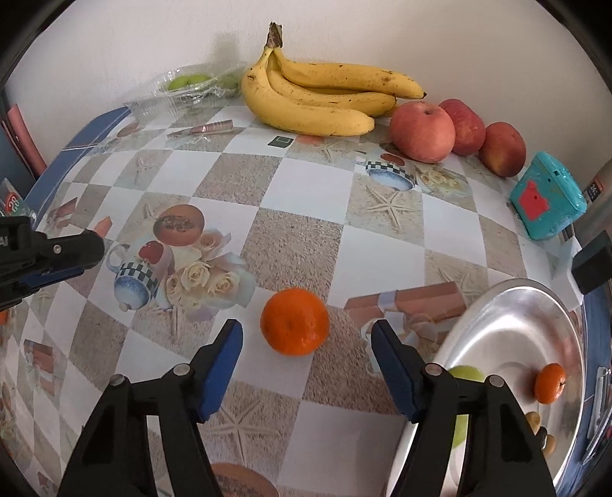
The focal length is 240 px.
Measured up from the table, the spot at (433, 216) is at 0 in.
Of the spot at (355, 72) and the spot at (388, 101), the spot at (355, 72) is higher.
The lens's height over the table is 6 in.
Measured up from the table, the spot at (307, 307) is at 1 in.
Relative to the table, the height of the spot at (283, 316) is 1 in.
